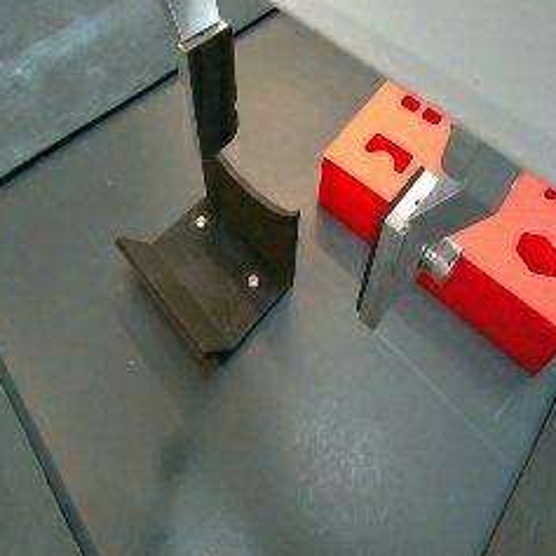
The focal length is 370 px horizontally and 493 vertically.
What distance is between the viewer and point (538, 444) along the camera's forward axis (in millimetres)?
277

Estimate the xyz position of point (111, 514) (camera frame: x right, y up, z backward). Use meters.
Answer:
(-0.119, -0.127, -0.256)

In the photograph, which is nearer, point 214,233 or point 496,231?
point 496,231

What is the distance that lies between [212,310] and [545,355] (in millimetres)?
275

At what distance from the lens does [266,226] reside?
1.049ft

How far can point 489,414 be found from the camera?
11.65 inches

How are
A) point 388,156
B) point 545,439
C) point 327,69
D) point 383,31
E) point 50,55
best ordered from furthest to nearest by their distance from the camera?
point 327,69
point 50,55
point 388,156
point 545,439
point 383,31

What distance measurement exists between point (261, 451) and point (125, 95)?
1.211ft

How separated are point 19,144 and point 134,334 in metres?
0.233

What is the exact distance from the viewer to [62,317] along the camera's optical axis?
1.062ft

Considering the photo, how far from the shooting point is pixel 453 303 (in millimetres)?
334

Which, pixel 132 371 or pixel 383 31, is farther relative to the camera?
pixel 132 371

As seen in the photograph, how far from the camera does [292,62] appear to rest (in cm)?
50.4

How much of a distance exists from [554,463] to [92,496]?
0.332m

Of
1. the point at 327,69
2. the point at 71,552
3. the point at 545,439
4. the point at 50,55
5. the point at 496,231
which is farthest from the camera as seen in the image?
the point at 327,69

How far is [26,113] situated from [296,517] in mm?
422

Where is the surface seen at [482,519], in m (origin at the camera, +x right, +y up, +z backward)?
(0.146, -0.130, -0.262)

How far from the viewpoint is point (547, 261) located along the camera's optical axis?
0.313 meters

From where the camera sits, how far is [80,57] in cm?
42.8

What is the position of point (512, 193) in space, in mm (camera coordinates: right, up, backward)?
(213, 58, -335)

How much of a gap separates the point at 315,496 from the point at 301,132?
30.6 cm

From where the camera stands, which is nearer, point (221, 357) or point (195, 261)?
point (221, 357)

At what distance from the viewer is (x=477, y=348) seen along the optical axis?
12.67 inches
